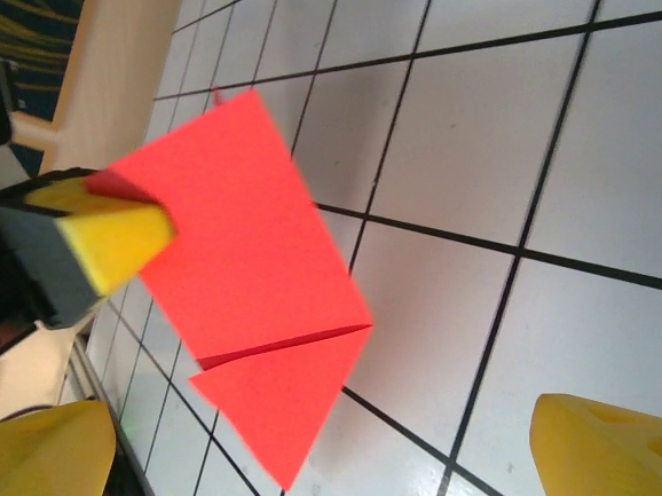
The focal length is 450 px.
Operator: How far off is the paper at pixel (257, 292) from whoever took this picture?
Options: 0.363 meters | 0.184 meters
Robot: 0.184 meters
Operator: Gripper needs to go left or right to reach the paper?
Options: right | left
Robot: left
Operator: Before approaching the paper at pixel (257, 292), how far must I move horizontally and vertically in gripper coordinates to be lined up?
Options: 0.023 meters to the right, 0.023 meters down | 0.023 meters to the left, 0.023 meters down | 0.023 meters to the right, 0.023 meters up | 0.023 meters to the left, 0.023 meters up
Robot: 0.023 meters to the left, 0.023 meters down
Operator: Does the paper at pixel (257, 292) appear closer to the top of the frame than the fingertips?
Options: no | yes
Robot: yes
